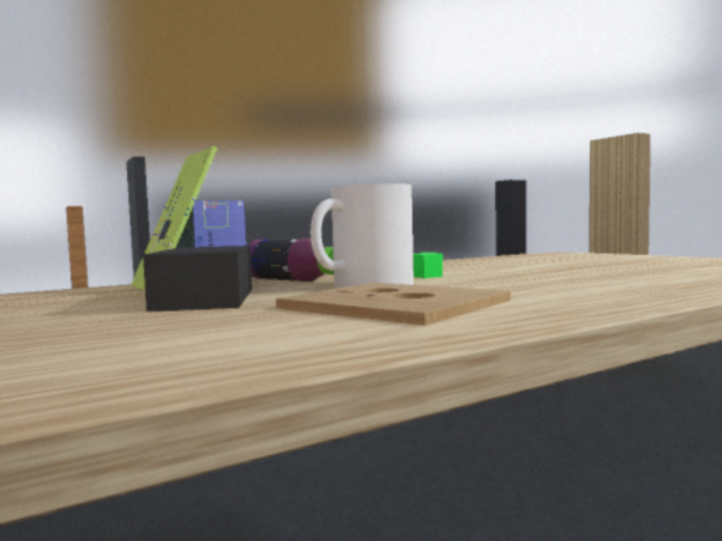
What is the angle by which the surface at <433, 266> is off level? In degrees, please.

90

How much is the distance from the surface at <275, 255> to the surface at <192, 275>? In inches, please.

8

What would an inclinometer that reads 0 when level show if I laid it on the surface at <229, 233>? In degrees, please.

90

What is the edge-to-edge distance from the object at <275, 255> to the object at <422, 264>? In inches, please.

3

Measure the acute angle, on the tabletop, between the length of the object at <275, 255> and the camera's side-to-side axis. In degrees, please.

38

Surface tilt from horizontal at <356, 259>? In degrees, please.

90

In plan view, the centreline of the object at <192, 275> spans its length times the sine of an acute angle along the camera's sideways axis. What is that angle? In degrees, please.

6

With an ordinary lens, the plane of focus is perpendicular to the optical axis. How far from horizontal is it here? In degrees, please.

85

